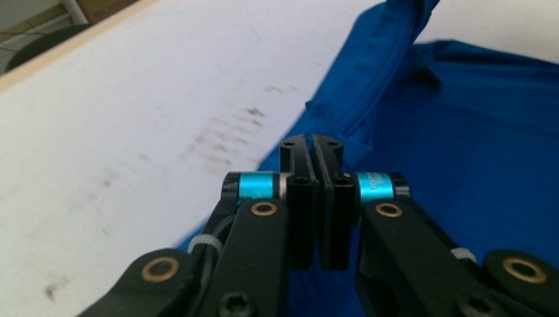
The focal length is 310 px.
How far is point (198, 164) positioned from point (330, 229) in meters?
0.17

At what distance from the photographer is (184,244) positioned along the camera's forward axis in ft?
0.63

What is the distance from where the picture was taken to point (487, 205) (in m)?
0.18

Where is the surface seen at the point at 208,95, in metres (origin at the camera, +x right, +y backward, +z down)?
(-0.065, -0.283, -0.058)

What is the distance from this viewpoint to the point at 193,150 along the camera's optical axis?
241 mm

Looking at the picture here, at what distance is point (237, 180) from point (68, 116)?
0.28 metres

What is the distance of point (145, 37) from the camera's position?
370 millimetres

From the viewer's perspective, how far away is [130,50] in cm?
35.4

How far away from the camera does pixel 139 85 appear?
0.31 meters

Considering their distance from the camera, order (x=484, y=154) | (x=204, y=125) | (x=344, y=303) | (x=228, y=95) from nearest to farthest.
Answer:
(x=344, y=303)
(x=484, y=154)
(x=204, y=125)
(x=228, y=95)

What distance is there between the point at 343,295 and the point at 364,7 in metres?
0.33

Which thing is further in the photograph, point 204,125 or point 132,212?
point 204,125

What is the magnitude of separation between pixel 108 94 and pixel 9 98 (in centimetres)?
11.1

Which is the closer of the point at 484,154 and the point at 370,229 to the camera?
the point at 370,229

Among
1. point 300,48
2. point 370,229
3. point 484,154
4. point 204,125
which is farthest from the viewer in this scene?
point 300,48

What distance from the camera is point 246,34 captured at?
34.8 cm

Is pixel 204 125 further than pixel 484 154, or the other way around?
pixel 204 125

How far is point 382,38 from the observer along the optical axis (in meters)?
0.18

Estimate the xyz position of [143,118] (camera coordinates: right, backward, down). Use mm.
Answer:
(-120, -273, -36)

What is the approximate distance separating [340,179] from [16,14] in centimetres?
189.4

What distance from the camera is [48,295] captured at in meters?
0.18

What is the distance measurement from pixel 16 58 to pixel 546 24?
116.6cm

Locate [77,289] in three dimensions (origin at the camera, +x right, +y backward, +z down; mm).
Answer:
(-119, -180, 77)
